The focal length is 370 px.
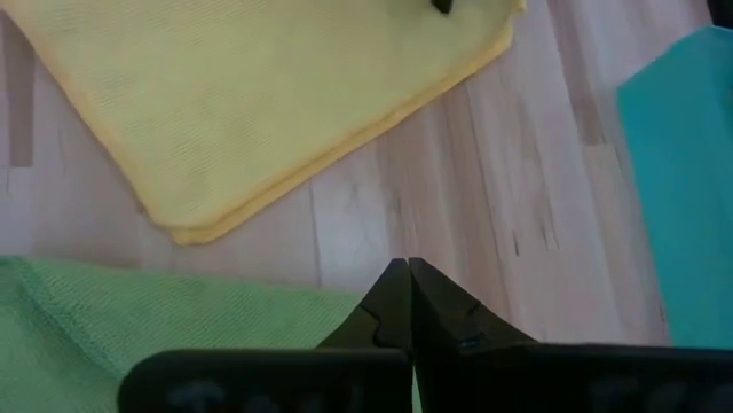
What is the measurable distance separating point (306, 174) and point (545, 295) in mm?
183

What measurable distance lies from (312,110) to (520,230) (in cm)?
16.4

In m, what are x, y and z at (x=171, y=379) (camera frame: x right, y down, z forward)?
(-0.019, 0.016, 0.035)

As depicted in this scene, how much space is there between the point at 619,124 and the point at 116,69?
372 mm

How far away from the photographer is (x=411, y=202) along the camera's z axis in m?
0.238

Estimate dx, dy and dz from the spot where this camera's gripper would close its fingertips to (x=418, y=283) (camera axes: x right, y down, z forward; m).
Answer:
(0.001, -0.001, -0.024)

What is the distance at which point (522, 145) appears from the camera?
0.277 m

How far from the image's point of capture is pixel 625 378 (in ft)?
0.114

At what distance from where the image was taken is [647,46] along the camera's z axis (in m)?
0.351

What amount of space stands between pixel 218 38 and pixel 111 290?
15.1cm

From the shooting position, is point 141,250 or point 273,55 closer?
point 141,250

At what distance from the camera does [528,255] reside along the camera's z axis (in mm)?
258

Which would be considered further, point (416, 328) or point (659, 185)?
point (659, 185)

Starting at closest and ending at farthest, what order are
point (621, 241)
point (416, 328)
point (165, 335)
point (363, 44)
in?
point (416, 328) → point (165, 335) → point (363, 44) → point (621, 241)

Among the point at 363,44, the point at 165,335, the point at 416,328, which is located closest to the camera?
the point at 416,328

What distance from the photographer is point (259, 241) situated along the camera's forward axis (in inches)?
8.01

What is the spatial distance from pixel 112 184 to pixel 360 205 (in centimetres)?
13.2

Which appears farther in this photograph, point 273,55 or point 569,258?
point 569,258

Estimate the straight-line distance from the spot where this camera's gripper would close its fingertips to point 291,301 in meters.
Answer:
0.095

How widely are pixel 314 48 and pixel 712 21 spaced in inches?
17.53

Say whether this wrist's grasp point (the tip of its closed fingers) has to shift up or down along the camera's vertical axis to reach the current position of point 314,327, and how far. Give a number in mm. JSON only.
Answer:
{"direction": "down", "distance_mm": 42}

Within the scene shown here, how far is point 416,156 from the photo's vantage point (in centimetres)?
24.6

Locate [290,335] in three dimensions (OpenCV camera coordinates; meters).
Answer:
(-0.039, 0.063, 0.183)

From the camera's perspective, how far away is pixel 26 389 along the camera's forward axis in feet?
0.524

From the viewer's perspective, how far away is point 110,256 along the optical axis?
18.0cm

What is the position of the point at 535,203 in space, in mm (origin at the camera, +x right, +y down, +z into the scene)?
(122, -3, 269)

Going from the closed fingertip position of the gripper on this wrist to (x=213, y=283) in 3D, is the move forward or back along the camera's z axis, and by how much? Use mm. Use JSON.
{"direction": "forward", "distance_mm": 71}
